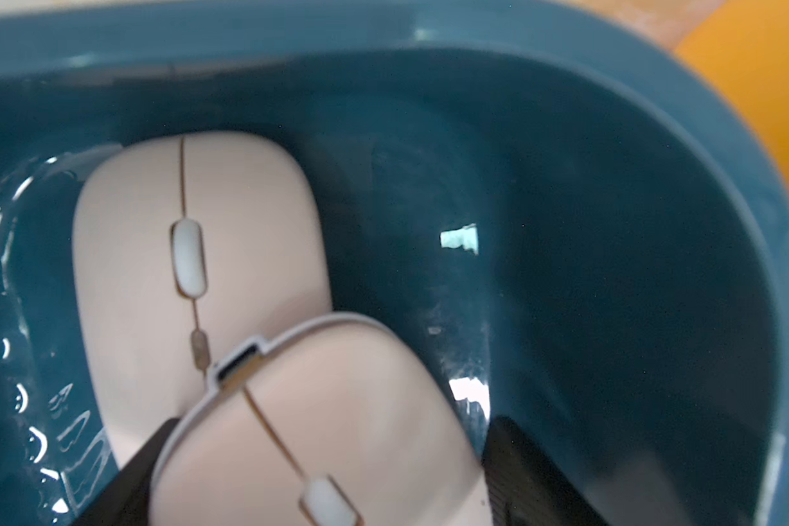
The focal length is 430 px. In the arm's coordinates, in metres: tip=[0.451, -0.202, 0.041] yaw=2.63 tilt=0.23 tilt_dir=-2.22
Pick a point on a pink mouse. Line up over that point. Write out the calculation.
Pink mouse: at (331, 497)
Going straight down, the gripper lands at: (342, 444)
Error right in the image ≈ -0.002 m
Error up in the image ≈ 0.006 m, ignoring height (the point only appears below the landing spot because of the viewpoint)
Image right, in the arm's axes = (cos(yaw), sin(yaw)) = (cos(2.63), sin(2.63)) = (-0.872, 0.490)
Image up, in the arm's axes = (-sin(yaw), cos(yaw)) = (-0.490, -0.872)
Move = error right · image right + error up · image up = -0.002 · (-0.872, 0.490) + 0.006 · (-0.490, -0.872) = (-0.001, -0.006) m
New position = tip + move = (0.451, -0.202) + (-0.001, -0.006) = (0.450, -0.208) m
Distance to move = √((-0.001)² + (-0.006)²) = 0.006 m
Lined up before the move (within 0.02 m)? 0.006 < 0.02, so yes
